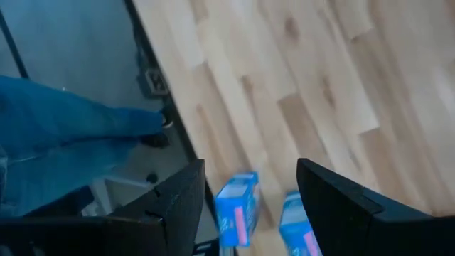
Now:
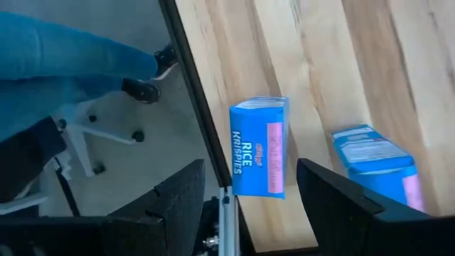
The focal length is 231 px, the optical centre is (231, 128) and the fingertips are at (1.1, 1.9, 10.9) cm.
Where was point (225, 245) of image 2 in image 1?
out of view
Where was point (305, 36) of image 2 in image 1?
[262, 134]
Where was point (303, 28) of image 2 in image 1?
[260, 128]
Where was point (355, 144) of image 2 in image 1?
[290, 209]
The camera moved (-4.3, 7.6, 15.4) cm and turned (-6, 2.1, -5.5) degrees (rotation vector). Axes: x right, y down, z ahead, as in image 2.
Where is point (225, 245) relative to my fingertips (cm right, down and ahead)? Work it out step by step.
Match in image 1: out of view, so can't triangulate
Depth: about 28.1 cm
Right of the camera: about -0.7 cm
Down from the camera: about 14.4 cm
Offset = (right, down, depth) - fingertips = (-0.7, 14.4, 28.1) - (1.1, 1.9, 10.9) = (-1.8, 12.5, 17.2) cm
Between the fingers? no
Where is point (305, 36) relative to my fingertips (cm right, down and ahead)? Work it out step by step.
Match in image 1: (262, 134)
Lens distortion: small
With the camera's turn undone = (262, 134) rotated by (6, -2.1, 5.5) degrees = (254, 112)
Parallax in y = 112 - 36 = 76 px
Pixels from centre = 112 - 128 = -16 px
Depth = (focal length * move down - pixels from centre * move ahead) / parallax = (231 * 7.6 - (-16) * 15.4) / 76 = (1755.6 - (-246.4)) / 76 = 2002 / 76 = 26.3 cm
Right of the camera = (x - centre x) * depth / focal length = (305 - 231) * 26.3 / 231 = 8.4 cm
Down from the camera = (y - centre y) * depth / focal length = (36 - 128) * 26.3 / 231 = -10.5 cm
Offset = (right, down, depth) - fingertips = (8.4, -10.5, 26.3) - (1.1, 1.9, 10.9) = (7.3, -12.4, 15.4) cm
Between the fingers? no
